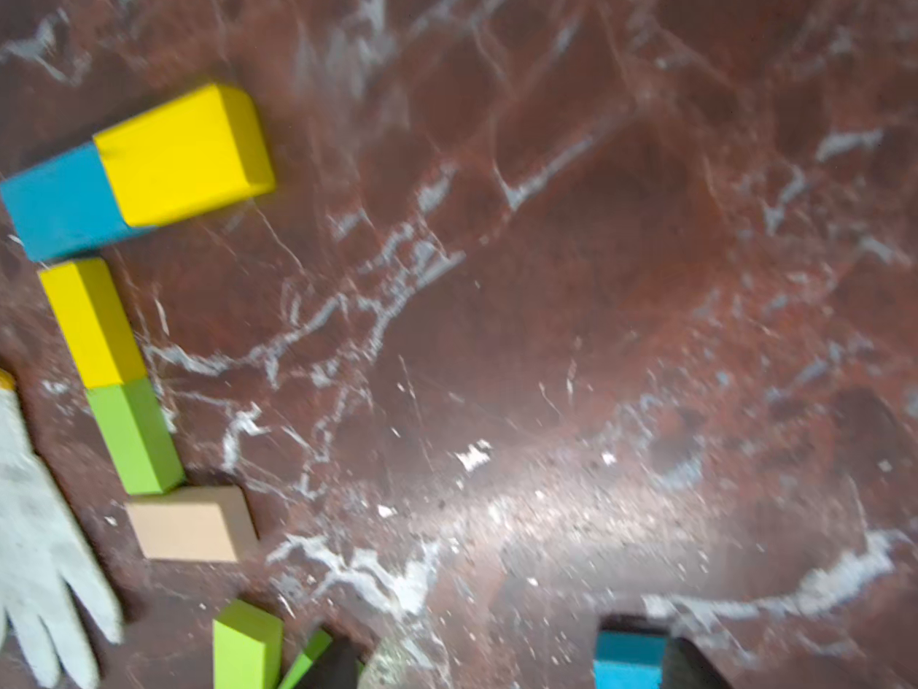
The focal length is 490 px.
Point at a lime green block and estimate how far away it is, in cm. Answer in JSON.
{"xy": [126, 408], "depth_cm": 21.8}
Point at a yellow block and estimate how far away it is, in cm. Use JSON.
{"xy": [184, 159], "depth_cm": 17.1}
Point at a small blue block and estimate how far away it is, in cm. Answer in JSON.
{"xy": [58, 198], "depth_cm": 19.2}
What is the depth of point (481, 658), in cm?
22.2
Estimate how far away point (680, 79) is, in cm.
13.8
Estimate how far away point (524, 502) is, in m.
0.192
